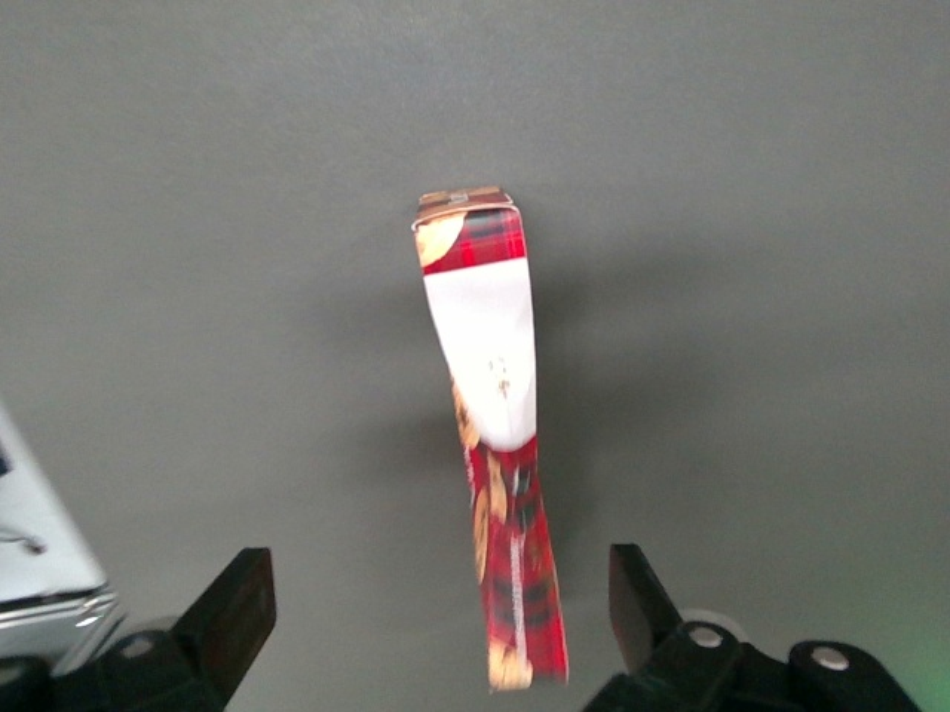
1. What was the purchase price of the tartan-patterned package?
The photo cannot show that.
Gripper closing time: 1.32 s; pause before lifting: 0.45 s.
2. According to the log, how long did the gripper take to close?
1.32 s
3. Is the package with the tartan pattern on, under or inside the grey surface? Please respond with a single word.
On
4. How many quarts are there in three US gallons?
There are 12 quarts in three US gallons.
5. Vertically, in the tool's frame, how far is it from the tool tip's line to the red cookie box at (490, 445) (cm)?
up 0.4 centimetres
6. What side-to-side motion aligns the claw with the red cookie box at (490, 445) (cm)?
right 1.7 centimetres
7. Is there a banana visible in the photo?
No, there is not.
